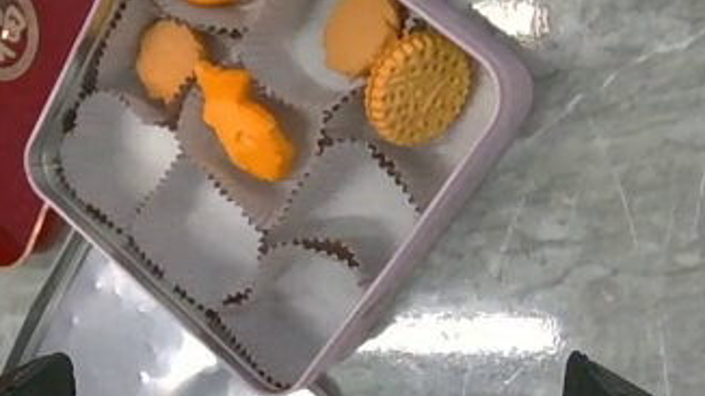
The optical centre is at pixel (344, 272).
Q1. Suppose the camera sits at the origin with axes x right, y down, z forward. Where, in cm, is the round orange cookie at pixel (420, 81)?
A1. [3.2, -7.8, 34.8]

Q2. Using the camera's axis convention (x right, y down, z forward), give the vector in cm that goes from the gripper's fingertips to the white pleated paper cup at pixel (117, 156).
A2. [-11.0, -7.8, 28.5]

